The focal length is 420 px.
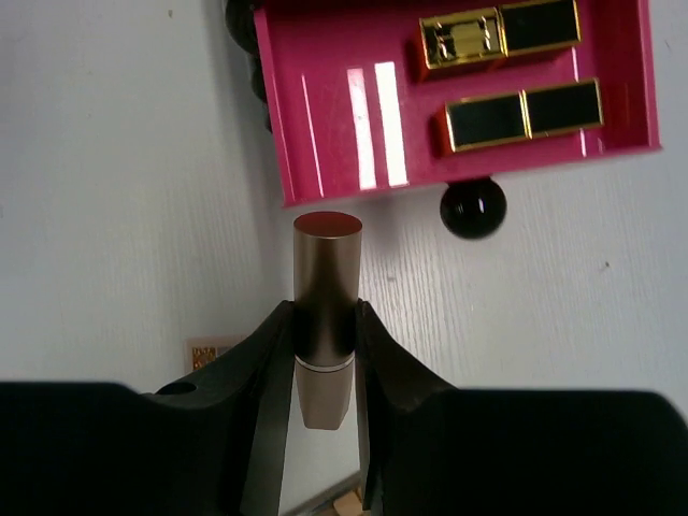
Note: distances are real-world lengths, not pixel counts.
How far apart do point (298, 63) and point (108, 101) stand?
216 millimetres

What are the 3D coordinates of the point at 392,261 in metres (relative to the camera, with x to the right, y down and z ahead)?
(0.039, -0.002, 0.336)

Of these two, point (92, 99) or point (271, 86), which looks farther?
point (92, 99)

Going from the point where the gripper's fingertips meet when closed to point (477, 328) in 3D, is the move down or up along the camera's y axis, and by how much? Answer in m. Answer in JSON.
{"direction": "down", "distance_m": 0.035}

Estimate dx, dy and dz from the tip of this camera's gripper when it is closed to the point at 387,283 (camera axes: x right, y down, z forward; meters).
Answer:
(0.041, -0.002, 0.186)

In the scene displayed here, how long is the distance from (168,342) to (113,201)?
4.67 inches

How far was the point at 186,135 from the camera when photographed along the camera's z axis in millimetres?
333

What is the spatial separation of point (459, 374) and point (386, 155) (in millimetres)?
204

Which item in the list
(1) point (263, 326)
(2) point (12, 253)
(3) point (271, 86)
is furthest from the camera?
(2) point (12, 253)

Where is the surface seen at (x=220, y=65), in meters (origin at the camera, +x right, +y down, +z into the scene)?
(-0.099, -0.160, 0.336)

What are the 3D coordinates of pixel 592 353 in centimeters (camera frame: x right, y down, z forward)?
(20.3, 7.2, 34.1)

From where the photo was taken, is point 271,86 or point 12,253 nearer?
point 271,86

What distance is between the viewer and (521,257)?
341mm

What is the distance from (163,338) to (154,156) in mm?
143

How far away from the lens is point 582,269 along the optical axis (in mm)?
343

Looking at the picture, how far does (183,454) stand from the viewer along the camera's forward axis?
5.2 cm

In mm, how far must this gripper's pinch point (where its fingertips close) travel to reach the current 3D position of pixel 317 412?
37

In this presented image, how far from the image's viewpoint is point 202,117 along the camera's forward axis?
334mm

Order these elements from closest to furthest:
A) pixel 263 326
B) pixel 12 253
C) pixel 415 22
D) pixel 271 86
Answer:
1. pixel 263 326
2. pixel 271 86
3. pixel 415 22
4. pixel 12 253

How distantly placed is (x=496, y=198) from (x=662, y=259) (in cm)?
25.5

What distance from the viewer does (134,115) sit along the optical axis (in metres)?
0.331

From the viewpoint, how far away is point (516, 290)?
34.0 centimetres

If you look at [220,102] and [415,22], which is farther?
[220,102]

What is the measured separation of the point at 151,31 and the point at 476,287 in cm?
33.3

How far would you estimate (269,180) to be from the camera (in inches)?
13.15

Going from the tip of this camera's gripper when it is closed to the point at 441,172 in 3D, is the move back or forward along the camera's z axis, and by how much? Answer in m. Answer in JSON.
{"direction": "forward", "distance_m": 0.060}

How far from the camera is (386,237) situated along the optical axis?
337 mm
